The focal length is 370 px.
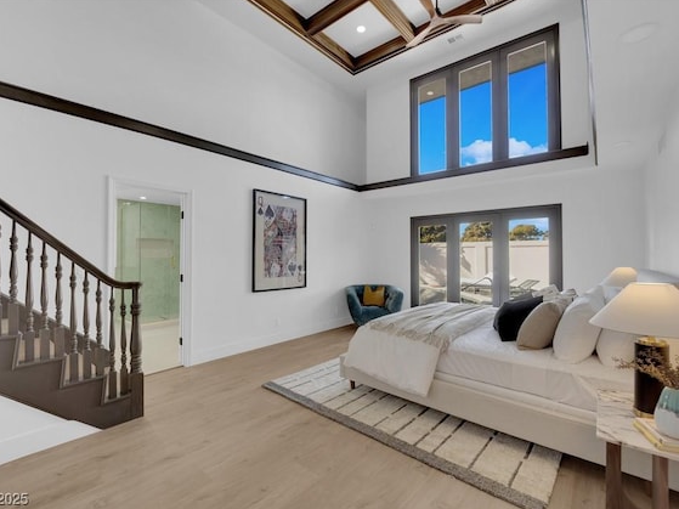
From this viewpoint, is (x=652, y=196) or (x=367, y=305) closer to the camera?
(x=652, y=196)

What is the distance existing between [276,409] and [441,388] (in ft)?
4.49

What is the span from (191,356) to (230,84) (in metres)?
3.43

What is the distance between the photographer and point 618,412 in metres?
1.88

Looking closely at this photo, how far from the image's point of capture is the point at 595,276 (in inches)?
179

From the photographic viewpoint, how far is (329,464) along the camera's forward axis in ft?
7.71

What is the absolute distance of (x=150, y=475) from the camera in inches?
89.3

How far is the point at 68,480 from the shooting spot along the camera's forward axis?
7.34 ft

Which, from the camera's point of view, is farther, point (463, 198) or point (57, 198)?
point (463, 198)

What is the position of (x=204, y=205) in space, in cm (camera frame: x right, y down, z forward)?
(-159, -57, 436)

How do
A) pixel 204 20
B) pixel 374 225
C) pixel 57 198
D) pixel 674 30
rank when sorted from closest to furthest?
pixel 674 30 < pixel 57 198 < pixel 204 20 < pixel 374 225

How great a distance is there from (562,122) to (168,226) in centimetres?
644

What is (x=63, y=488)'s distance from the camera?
2168 mm

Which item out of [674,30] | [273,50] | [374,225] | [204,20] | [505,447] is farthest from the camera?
[374,225]

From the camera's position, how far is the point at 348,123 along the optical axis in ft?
22.3

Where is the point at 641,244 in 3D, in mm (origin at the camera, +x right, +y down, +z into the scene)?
(3560, -115, 4206)

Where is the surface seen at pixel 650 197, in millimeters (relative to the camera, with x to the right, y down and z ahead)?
(3139, -577, 3605)

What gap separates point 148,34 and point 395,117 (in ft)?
12.8

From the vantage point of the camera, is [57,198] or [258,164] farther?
[258,164]

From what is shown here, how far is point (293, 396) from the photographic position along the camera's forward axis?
329 cm

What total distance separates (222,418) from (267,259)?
2.42m

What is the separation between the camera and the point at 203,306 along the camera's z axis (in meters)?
4.32

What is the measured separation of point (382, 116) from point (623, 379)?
221 inches
